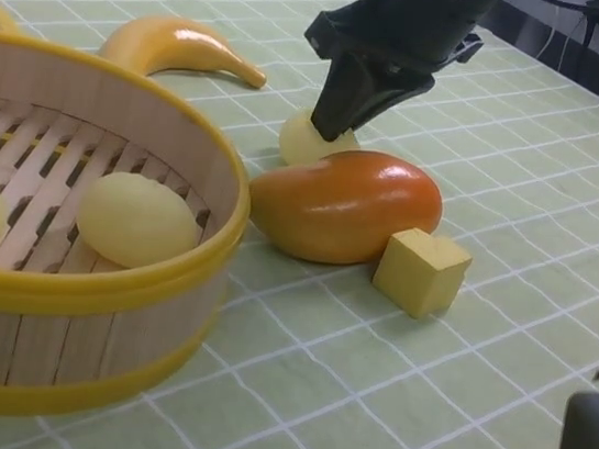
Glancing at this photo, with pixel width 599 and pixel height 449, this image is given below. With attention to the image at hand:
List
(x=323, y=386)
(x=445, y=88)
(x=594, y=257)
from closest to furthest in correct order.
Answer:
(x=323, y=386) < (x=594, y=257) < (x=445, y=88)

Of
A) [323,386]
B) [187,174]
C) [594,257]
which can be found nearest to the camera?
[323,386]

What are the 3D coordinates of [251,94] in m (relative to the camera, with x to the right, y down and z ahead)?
(-0.037, -0.098, 0.746)

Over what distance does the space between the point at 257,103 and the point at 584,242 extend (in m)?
0.25

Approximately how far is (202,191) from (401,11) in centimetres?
14.9

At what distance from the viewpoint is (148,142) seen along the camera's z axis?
1.779ft

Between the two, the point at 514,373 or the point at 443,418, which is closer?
the point at 443,418

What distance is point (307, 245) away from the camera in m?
0.54

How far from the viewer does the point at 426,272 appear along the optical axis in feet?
1.76

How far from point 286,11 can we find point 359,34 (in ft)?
1.33

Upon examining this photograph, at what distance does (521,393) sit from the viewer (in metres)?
0.52

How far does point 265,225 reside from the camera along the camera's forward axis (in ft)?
1.79

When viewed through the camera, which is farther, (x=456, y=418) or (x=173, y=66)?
(x=173, y=66)

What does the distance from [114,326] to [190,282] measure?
0.04 metres

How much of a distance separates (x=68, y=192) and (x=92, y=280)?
129 millimetres

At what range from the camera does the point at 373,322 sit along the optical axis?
0.53 metres

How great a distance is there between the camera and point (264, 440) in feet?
1.40

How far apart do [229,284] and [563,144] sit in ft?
1.51

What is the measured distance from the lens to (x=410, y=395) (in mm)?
489

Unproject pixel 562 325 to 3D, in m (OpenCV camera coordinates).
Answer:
(0.155, 0.060, 0.598)

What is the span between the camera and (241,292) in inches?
20.33

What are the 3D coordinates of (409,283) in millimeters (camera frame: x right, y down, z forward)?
(60, 32, 545)

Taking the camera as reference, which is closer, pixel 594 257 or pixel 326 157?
pixel 326 157
